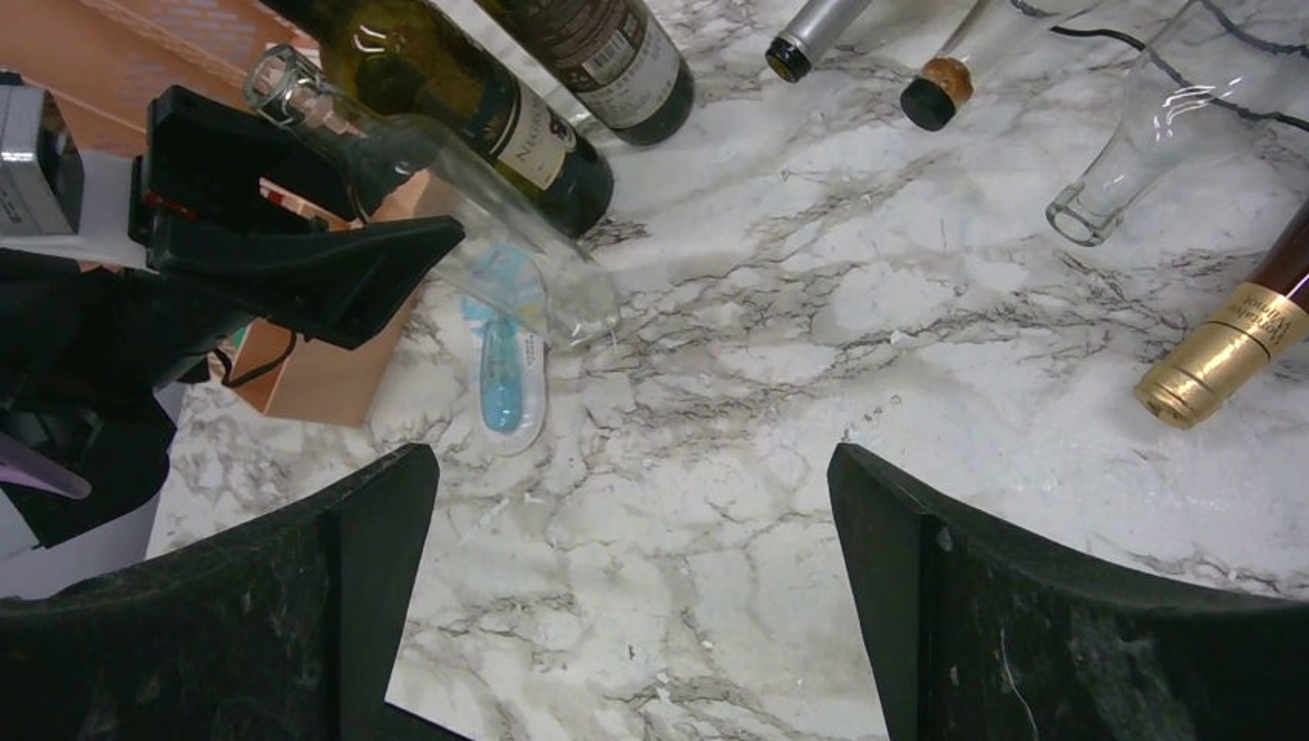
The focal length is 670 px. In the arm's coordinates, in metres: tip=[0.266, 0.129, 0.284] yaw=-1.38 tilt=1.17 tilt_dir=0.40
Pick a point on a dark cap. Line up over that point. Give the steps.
Dark cap: pixel (930, 107)
Spot straight below the gripper: (864, 511)
Gap right in the image ≈ 0.064 m
Gap up in the image ≈ 0.198 m
Image right, in the arm's axes = (cos(yaw), sin(yaw)) = (cos(-1.38), sin(-1.38)) = (0.190, -0.982)
Image up, in the arm's axes = (-sin(yaw), cos(yaw)) = (0.982, 0.190)
Move = gap right · image right + gap up · image up = 0.064 · (0.190, -0.982) + 0.198 · (0.982, 0.190) = (0.207, -0.025) m
New position = tip + move = (0.266, 0.129) + (0.207, -0.025) = (0.473, 0.104) m
Distance to move = √(0.207² + (-0.025)²) = 0.209 m
Lined up to begin with (within 0.02 m)? 0.209 ≥ 0.02, so no
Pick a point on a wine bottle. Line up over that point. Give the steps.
Wine bottle: pixel (598, 39)
Spot straight below the gripper: (864, 511)
Gap right in the image ≈ -0.105 m
Gap up in the image ≈ 0.267 m
Image right, in the arm's axes = (cos(yaw), sin(yaw)) = (cos(-1.38), sin(-1.38)) = (0.190, -0.982)
Image up, in the arm's axes = (-sin(yaw), cos(yaw)) = (0.982, 0.190)
Move = gap right · image right + gap up · image up = -0.105 · (0.190, -0.982) + 0.267 · (0.982, 0.190) = (0.242, 0.154) m
New position = tip + move = (0.266, 0.129) + (0.242, 0.154) = (0.508, 0.283) m
Distance to move = √(0.242² + 0.154²) = 0.287 m
Lined up to begin with (within 0.02 m)? 0.287 ≥ 0.02, so no
